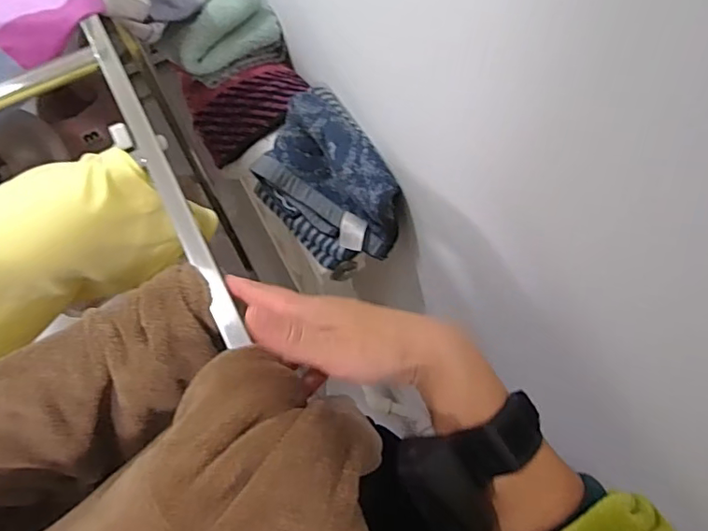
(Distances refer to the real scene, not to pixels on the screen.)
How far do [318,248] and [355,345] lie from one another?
1.217 ft

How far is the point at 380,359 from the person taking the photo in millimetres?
311

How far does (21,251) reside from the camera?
40.0 centimetres

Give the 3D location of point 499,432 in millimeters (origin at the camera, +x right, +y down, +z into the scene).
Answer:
(85, 97, 320)

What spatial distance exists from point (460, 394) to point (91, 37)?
1.412 ft

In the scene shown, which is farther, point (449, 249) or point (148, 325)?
point (449, 249)

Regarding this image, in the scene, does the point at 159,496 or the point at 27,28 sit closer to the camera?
the point at 159,496

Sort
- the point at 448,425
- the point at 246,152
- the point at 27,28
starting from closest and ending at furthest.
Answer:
the point at 448,425, the point at 27,28, the point at 246,152

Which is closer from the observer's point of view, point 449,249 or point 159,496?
point 159,496

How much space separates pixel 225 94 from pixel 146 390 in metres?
0.47

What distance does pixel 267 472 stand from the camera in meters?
0.31

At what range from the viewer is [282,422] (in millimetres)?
320

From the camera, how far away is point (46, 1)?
1.666 feet

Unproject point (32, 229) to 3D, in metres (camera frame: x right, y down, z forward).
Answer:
(-0.233, -0.026, 0.398)

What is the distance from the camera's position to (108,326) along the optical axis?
35.8cm

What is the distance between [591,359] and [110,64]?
51.2cm

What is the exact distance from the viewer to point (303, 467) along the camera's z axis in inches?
12.09

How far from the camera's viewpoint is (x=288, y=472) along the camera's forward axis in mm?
306

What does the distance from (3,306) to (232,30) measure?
1.457 feet

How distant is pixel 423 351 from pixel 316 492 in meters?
0.10

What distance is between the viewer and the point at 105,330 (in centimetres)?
35.6

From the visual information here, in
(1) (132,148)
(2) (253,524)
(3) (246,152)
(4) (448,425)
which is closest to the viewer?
(2) (253,524)

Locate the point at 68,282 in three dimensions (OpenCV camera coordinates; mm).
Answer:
(-238, 14, 457)
